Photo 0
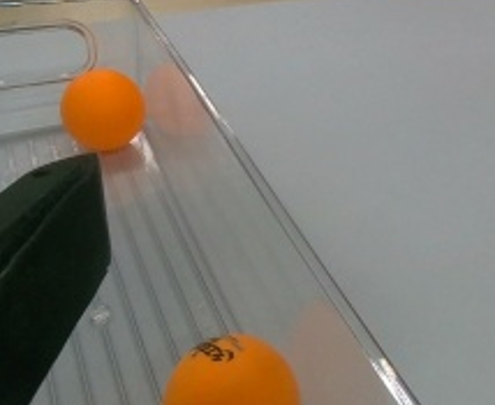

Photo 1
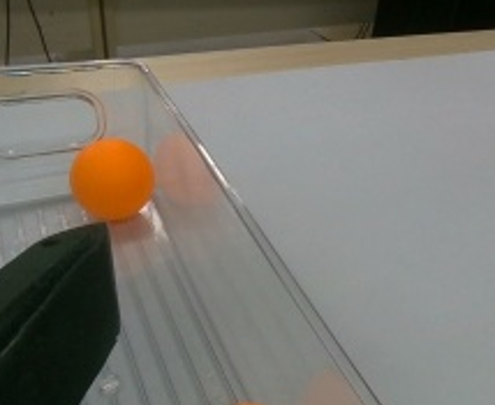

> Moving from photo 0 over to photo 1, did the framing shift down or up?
up
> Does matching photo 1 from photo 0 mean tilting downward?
no
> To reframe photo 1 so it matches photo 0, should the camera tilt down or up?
down
